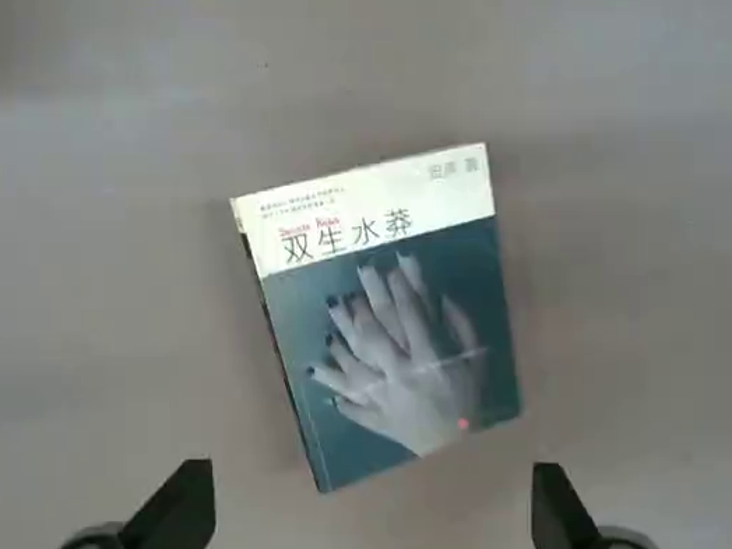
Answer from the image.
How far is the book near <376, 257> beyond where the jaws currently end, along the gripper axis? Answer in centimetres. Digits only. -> 20.8
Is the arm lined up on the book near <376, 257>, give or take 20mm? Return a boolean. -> false
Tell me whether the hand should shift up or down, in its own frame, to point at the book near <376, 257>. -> up
